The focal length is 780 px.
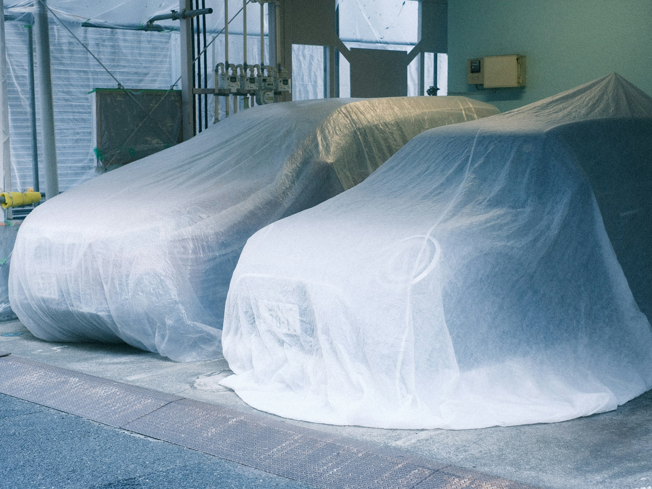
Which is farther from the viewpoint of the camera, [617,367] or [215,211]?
[215,211]

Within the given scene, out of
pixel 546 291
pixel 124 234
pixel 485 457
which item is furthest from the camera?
pixel 124 234

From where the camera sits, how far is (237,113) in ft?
20.3

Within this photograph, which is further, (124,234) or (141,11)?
(141,11)

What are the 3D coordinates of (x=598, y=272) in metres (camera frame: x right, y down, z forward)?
(1.35, 0.14, 3.84)

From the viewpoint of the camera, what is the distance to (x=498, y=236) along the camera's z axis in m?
3.59

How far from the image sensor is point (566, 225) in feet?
12.4

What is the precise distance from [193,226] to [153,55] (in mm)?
5675

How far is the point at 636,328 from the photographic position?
382 cm

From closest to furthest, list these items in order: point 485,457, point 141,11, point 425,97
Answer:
point 485,457 → point 425,97 → point 141,11

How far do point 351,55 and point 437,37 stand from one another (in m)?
1.86

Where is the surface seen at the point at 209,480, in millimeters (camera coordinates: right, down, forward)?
(-445, 903, 2982)

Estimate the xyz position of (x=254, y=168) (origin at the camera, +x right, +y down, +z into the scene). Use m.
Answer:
(-0.49, -0.53, 5.38)

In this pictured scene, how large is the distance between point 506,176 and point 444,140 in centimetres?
64

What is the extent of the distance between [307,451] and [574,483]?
3.42 feet

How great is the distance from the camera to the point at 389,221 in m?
3.75

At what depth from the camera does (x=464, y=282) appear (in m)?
3.41

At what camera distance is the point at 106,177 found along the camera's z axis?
231 inches

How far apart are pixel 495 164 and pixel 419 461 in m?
1.71

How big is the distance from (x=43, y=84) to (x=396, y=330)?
19.4ft

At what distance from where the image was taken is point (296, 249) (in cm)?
380

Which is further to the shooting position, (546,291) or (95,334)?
(95,334)

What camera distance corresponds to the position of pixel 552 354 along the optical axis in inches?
142
